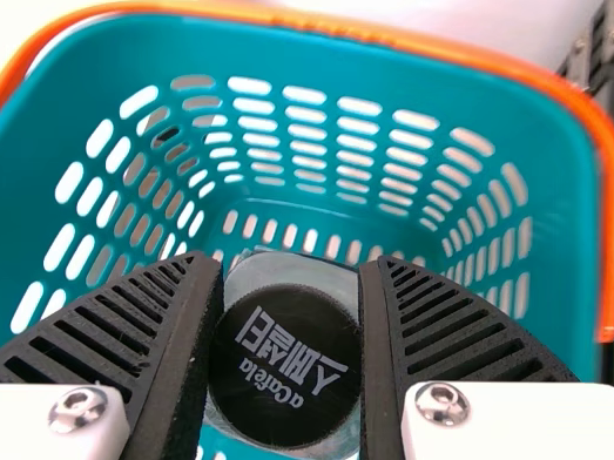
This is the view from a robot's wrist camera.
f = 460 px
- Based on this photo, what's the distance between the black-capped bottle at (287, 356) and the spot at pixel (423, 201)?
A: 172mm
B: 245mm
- B: 245mm
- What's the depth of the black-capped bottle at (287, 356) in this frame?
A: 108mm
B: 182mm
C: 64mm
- A: 108mm
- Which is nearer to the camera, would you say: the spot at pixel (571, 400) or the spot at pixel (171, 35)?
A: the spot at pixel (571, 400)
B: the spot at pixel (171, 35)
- A: the spot at pixel (571, 400)
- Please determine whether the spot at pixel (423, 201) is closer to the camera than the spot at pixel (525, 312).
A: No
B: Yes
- A: No
